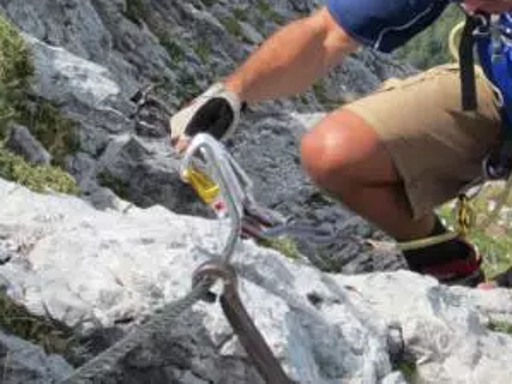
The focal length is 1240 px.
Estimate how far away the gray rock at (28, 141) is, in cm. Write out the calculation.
Edge pixels: (11, 123), (48, 164)
Physical span ≈ 35.3 cm
Span in the image = √((48 - 11)² + (164 - 123)²) = 55 px
Depth = focal length · physical span / span in the image = 1240 · 35.3 / 55 = 795.9 cm
